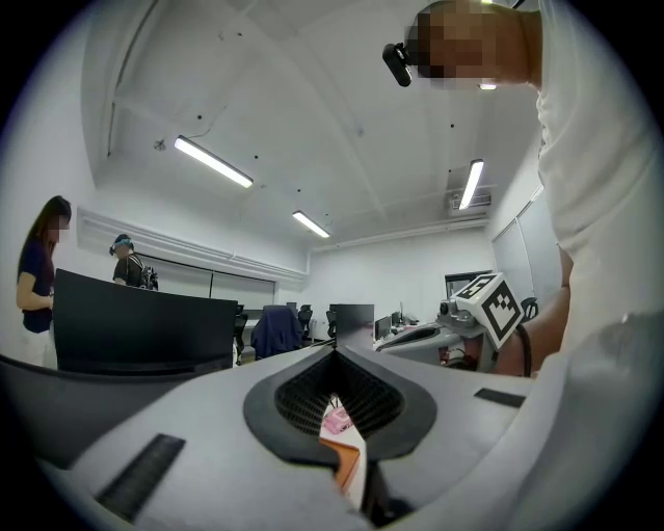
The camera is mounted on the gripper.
Input: Now find how far the spot at pixel 294,349 is from the spot at pixel 435,333. Answer in feet.
Output: Somewhere around 5.2 feet.
Input: Checking: how far is the spot at pixel 365,175 from my camera right now? Answer in feet.
Output: 8.6 feet or so.
Input: Which is more close to camera, the spot at pixel 429,280 or the spot at pixel 430,140?
Output: The closer one is the spot at pixel 430,140.
Input: I'd like the distance from the camera to the spot at pixel 294,349. Answer in feet.
Output: Maybe 4.8 feet.
Input: Looking at this photo, is the spot at pixel 251,227 or the spot at pixel 435,333 farther from where the picture was taken?
Output: I think the spot at pixel 251,227.
Input: How far off is the spot at pixel 401,299 from whoever took this picture? Answer in feet.
Output: 11.4 feet or so.
Input: how far is it the spot at pixel 430,140 to the spot at pixel 365,175
Answer in feet.
Output: Roughly 4.2 feet in a straight line.
Input: How long would a straight line from the spot at pixel 401,299 to the spot at pixel 429,280 be? Answer in feet.
Output: Estimated: 2.7 feet.
